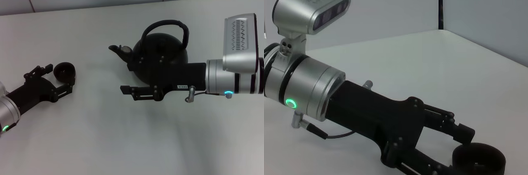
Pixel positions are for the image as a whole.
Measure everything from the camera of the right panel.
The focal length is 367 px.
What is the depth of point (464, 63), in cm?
68.7
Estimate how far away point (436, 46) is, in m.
0.79
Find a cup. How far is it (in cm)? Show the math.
Location: (479, 162)
Opposite edges: (453, 160), (505, 160)
Apparent span = 505 - 453 = 52 px
Real span ≈ 5.3 cm
Distance from the camera = focal length * real span / apparent span = 367 * 5.3 / 52 = 37.4 cm
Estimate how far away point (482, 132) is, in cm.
46.5
